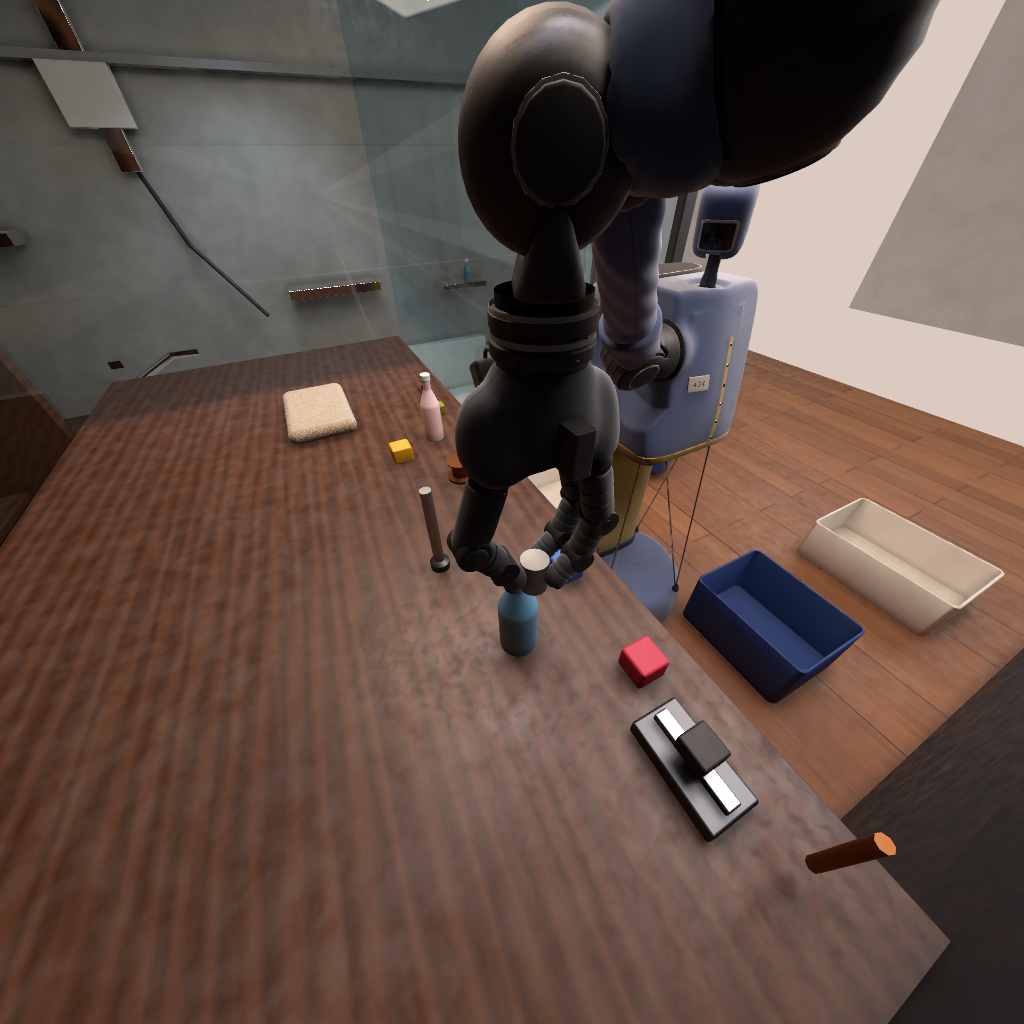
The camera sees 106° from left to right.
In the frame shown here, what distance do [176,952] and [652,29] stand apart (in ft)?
2.835

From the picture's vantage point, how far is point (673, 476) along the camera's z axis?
2.629 metres

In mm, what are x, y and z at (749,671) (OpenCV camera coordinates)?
(950, 638, 1547)

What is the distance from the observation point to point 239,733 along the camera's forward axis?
62.8 cm

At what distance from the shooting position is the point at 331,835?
1.737 ft

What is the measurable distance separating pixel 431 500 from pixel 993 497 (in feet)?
11.720

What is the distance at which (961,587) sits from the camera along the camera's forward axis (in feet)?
6.048

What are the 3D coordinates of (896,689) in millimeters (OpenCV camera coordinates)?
(1536, 709, 1544)

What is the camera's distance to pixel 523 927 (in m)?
0.462

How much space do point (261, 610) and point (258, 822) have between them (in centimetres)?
38.7

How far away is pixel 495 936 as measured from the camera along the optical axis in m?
0.457

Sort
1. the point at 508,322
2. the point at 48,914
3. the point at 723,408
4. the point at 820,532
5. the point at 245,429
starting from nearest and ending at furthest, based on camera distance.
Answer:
the point at 508,322, the point at 48,914, the point at 723,408, the point at 245,429, the point at 820,532

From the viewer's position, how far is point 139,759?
60.2 centimetres

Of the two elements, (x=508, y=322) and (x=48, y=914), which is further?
(x=48, y=914)

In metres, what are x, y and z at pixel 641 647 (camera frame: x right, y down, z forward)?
(0.226, 0.237, 0.676)

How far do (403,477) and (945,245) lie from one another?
23.614 ft

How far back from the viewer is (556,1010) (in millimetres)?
416

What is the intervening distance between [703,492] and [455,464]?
1.981 meters

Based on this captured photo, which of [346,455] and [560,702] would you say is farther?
[346,455]

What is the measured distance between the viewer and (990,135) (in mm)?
4107

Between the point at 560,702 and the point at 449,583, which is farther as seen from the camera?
the point at 449,583

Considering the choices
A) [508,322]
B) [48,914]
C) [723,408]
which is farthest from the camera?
[723,408]

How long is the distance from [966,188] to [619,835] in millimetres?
7485
